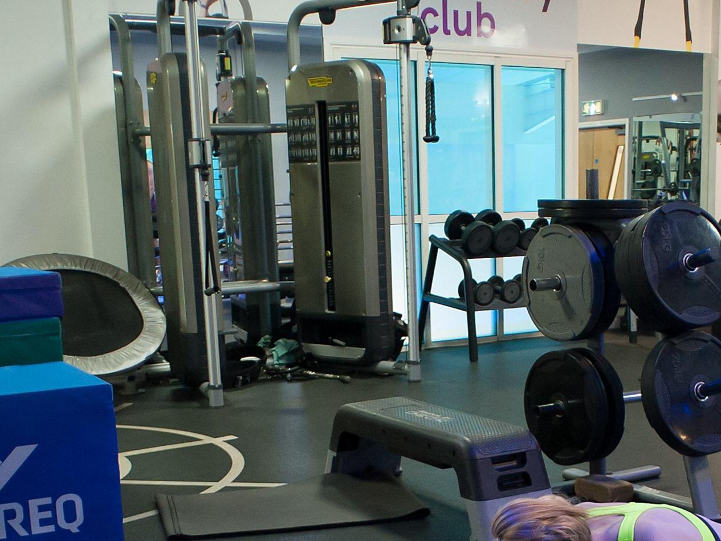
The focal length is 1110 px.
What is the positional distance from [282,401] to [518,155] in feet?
11.3

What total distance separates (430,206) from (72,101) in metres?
2.68

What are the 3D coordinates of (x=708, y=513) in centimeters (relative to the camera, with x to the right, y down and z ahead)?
(115, 80, 351)

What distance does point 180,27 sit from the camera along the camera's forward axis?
296 inches

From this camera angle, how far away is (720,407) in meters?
3.51

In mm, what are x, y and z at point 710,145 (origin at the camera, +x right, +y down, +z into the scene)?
(2963, -1045, 9288)

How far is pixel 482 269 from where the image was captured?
8.66m

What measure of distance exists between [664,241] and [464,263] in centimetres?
350

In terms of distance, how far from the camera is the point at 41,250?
6.82 meters

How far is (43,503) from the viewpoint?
11.3 feet

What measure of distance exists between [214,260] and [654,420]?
3359mm

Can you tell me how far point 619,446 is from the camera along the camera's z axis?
4893 millimetres

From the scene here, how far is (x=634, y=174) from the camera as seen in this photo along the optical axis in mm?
10338

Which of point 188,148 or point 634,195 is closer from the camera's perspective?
point 188,148

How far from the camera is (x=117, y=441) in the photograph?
393cm

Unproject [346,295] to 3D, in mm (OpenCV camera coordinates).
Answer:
(-73, 171, 7065)

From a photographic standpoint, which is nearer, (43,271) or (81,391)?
(81,391)

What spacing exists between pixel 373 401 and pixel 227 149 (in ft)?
11.2

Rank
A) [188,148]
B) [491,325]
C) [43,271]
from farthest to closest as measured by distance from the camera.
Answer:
1. [491,325]
2. [188,148]
3. [43,271]

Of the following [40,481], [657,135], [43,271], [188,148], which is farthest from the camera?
[657,135]

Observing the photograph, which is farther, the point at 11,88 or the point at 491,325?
the point at 491,325

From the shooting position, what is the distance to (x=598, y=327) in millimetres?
3762

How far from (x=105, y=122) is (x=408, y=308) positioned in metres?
2.14
